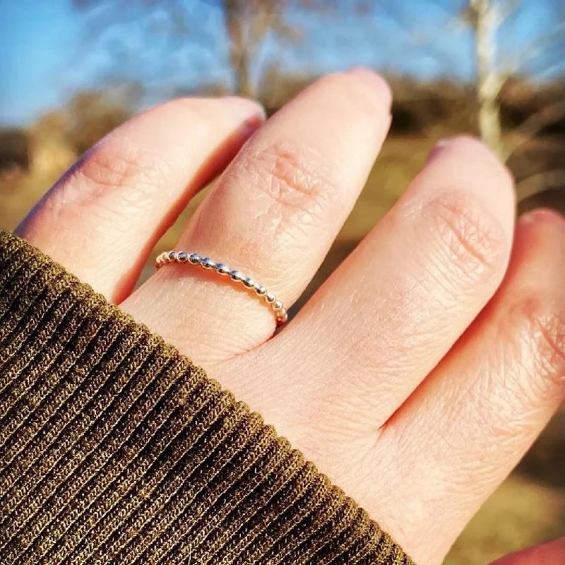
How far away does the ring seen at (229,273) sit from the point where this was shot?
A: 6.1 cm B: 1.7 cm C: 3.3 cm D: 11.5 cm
D
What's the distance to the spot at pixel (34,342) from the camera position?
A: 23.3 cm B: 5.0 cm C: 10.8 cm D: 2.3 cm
C
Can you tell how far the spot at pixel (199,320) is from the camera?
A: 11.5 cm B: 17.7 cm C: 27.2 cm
A
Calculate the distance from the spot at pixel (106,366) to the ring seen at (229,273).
2.1 cm
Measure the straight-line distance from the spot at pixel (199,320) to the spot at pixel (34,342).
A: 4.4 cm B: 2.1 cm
B
